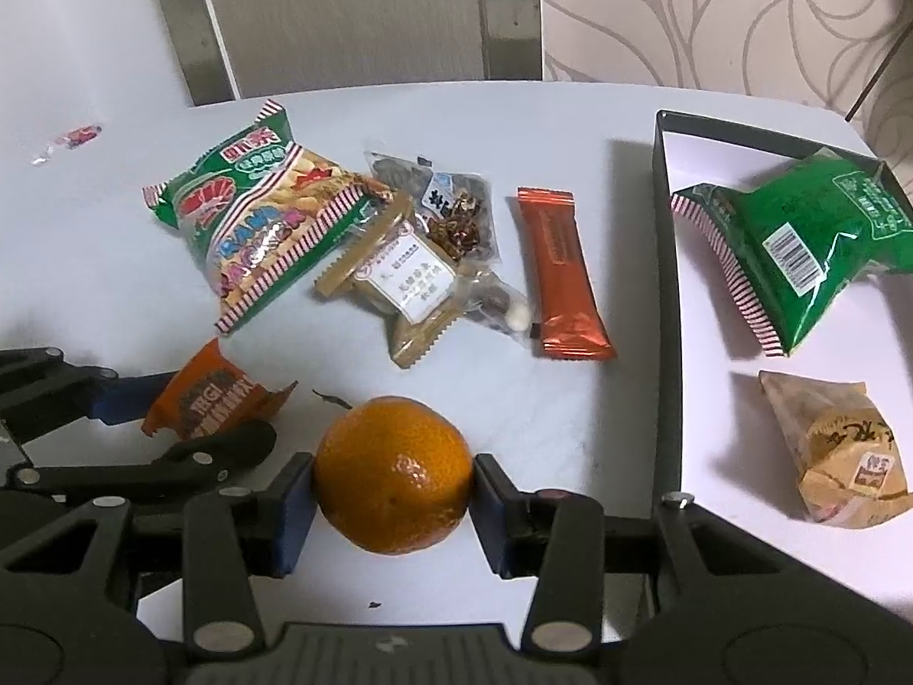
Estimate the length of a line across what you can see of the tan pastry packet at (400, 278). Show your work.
True size ≈ 5.7 cm
Endpoints: (355, 237), (449, 324)
Size in pixels = √((449 - 355)² + (324 - 237)²) = 128 px
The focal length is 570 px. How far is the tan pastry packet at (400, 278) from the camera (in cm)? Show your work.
Depth = focal length · true size / size in pixels = 570 · 5.7 / 128 = 25.4 cm
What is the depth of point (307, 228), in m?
0.273
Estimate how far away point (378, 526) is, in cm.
12.2
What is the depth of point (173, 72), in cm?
61.0
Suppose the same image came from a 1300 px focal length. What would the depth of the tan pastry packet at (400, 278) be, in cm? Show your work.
Depth = focal length · true size / size in pixels = 1300 · 5.7 / 128 = 57.9 cm
